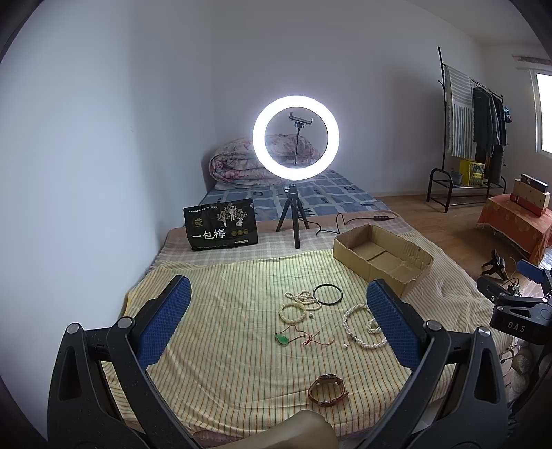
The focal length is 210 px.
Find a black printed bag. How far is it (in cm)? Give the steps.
Location: (219, 225)
Edge pixels: (186, 230), (255, 220)
Size in pixels = sqrt((255 - 186)**2 + (230 - 220)**2) = 70 px
True size ~ 23.3 cm
Distance from the camera = focal length * true size / size in pixels = 210 * 23.3 / 70 = 69.9 cm
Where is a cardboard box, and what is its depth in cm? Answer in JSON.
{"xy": [374, 253], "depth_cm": 58.9}
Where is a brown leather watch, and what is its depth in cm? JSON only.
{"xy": [328, 378], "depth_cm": 26.3}
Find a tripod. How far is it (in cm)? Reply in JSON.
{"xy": [292, 201], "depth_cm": 69.1}
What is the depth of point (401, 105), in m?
1.645
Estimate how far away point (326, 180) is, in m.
1.534
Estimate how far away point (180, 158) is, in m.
0.938
